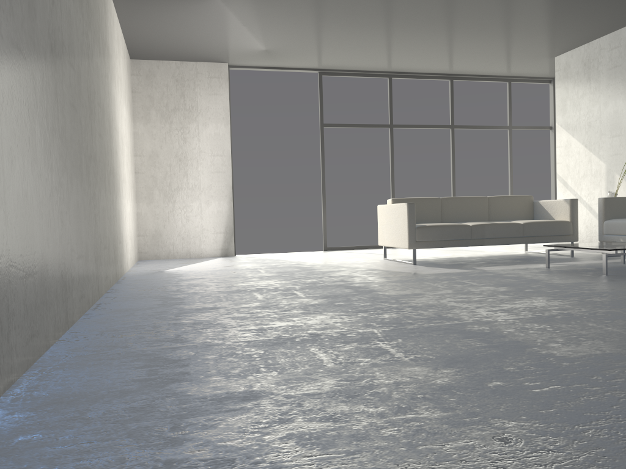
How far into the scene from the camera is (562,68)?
23.1 ft

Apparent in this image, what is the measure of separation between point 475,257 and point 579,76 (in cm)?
289

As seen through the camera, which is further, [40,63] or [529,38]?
[529,38]

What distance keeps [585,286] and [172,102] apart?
17.3ft

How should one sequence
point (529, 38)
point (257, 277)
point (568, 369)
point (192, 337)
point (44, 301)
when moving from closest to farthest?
point (568, 369)
point (44, 301)
point (192, 337)
point (257, 277)
point (529, 38)

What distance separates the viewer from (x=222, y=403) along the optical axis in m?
1.43

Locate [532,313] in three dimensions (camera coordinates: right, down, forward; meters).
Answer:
(1.03, 0.37, 2.55)

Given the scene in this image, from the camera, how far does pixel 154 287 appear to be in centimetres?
396

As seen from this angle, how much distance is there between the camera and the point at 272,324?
2471 millimetres

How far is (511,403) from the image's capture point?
1.37 metres

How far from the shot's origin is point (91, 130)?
339cm

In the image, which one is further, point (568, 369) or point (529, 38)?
point (529, 38)

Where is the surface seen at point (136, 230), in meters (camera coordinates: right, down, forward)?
(-2.15, -0.05, 6.58)

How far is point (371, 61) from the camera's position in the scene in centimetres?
711

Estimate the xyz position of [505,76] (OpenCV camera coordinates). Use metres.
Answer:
(2.88, -2.36, 8.09)

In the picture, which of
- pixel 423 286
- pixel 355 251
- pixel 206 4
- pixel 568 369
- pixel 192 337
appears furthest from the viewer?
pixel 355 251

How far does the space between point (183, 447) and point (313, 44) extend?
5.85 meters

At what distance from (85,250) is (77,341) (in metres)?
0.91

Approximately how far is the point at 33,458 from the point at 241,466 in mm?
445

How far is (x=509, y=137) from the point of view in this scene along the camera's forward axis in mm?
8183

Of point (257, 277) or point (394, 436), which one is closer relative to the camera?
point (394, 436)

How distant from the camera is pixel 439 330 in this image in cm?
224

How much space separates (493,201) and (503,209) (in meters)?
0.15
